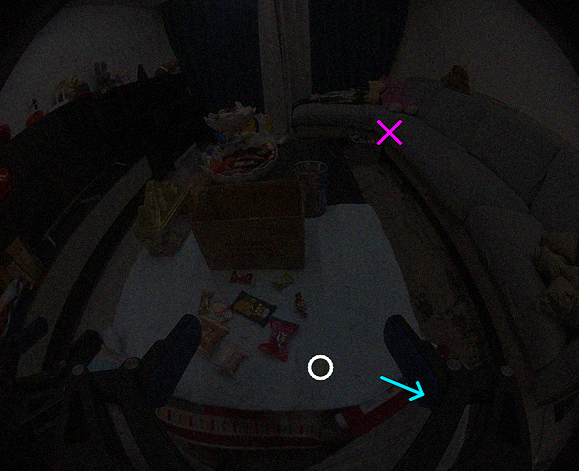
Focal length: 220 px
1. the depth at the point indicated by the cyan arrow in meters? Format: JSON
{"answer_m": 0.065}
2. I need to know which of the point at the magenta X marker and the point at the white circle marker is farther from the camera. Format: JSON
{"answer": "point at the magenta X marker"}
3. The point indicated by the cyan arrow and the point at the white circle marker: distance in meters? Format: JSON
{"answer_m": 0.318}
